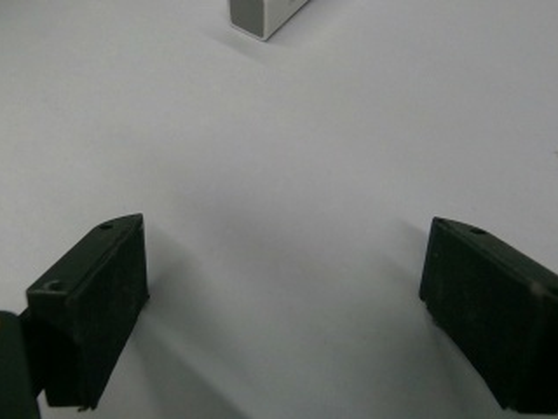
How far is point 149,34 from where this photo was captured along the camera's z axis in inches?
5.98

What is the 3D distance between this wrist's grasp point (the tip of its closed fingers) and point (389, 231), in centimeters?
3.3

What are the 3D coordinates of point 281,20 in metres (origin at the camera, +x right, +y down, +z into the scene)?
(0.001, -0.077, 0.154)

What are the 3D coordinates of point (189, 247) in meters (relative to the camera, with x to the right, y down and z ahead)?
(-0.026, 0.011, 0.108)

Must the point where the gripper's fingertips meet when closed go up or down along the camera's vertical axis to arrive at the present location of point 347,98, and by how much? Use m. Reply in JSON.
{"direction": "up", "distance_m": 0.047}

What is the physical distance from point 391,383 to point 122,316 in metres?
0.066

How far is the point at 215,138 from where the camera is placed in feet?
0.417

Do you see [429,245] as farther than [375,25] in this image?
No

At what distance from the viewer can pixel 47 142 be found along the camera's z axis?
122mm

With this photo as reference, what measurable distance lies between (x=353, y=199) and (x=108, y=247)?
7.5cm

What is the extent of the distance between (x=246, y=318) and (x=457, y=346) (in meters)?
0.049

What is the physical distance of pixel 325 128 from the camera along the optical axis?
0.434 feet

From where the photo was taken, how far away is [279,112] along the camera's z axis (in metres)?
0.135

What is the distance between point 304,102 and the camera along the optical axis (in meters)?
0.138

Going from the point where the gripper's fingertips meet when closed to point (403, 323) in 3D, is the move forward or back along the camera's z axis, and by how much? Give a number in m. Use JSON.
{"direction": "back", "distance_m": 0.021}

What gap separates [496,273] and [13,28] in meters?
0.190

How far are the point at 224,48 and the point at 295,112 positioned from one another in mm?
44

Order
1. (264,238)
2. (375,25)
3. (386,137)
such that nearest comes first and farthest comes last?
1. (264,238)
2. (386,137)
3. (375,25)

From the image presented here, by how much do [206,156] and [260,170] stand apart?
1.9 cm

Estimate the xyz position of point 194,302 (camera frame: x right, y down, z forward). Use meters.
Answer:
(-0.023, 0.025, 0.100)

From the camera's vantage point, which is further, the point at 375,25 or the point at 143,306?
the point at 375,25

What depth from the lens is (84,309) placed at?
57 mm

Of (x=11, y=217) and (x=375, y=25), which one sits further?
(x=375, y=25)

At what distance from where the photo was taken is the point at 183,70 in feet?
0.467

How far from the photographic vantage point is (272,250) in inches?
4.27

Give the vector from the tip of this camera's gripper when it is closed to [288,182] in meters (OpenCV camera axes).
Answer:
(0.004, -0.015, 0.008)

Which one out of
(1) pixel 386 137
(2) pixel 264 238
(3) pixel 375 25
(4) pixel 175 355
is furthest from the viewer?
(3) pixel 375 25
